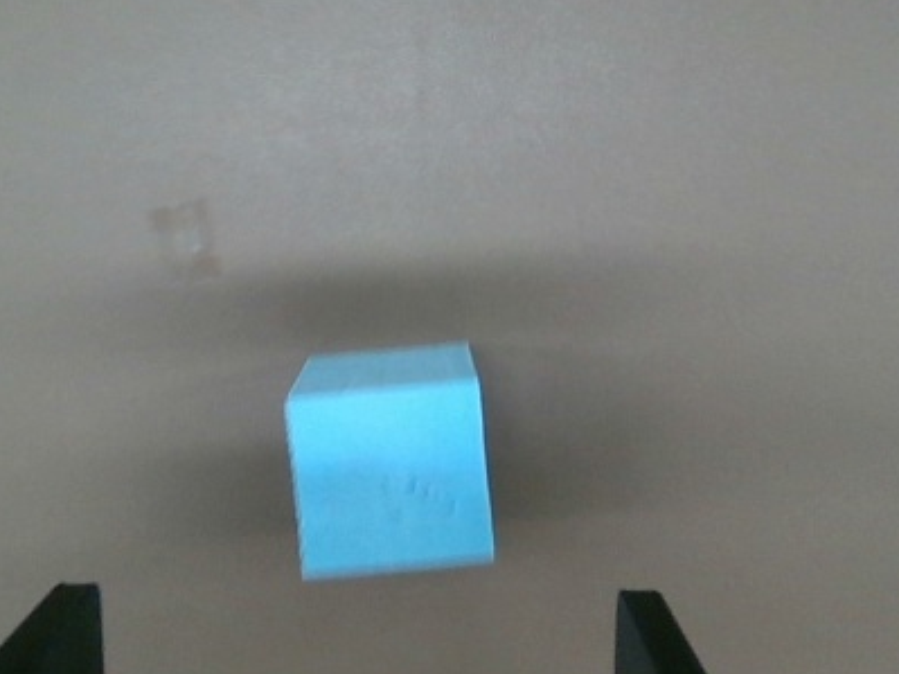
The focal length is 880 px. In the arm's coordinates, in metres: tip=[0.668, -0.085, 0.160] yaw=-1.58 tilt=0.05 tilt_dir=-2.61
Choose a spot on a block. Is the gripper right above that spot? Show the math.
Block: pixel (390, 460)
Going straight down, the gripper lands at: (376, 420)
Gap right in the picture: about 0.004 m
Gap up in the picture: about -0.014 m
Picture right, in the arm's axes = (cos(yaw), sin(yaw)) = (cos(-1.58), sin(-1.58)) = (-0.009, -1.000)
Picture up, in the arm's axes = (-sin(yaw), cos(yaw)) = (1.000, -0.009)
Move = gap right * picture right + gap up * picture up = 0.004 * (-0.009, -1.000) + (-0.014) * (1.000, -0.009) = (-0.014, -0.004) m
Goal = tip + move = (0.668, -0.085) + (-0.014, -0.004) = (0.654, -0.089) m
Length of the move = sqrt((-0.014)^2 + (-0.004)^2) = 0.015 m
Lined up (within 0.02 m)? 0.015 < 0.02, so yes
